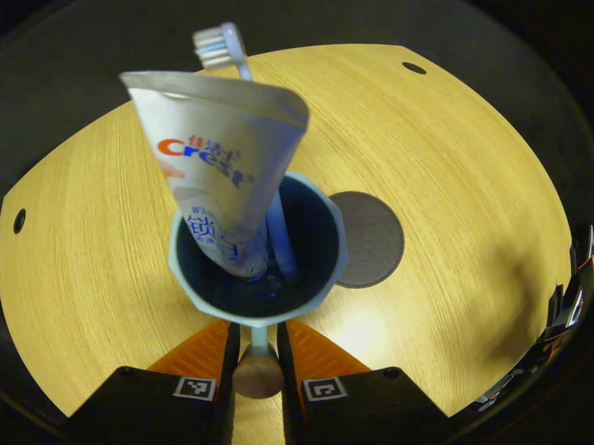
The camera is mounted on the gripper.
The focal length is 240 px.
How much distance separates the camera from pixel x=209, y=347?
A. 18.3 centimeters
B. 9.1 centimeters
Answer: B. 9.1 centimeters
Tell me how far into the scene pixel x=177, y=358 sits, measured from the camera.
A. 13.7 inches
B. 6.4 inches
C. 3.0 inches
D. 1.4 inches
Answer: C. 3.0 inches
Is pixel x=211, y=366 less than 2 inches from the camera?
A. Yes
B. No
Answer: B. No
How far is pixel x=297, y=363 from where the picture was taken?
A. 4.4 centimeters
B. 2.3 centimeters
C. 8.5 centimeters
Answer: C. 8.5 centimeters
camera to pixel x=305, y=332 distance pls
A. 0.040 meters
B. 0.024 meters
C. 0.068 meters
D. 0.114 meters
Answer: D. 0.114 meters
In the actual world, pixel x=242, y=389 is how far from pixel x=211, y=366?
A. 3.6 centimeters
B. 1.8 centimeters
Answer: B. 1.8 centimeters
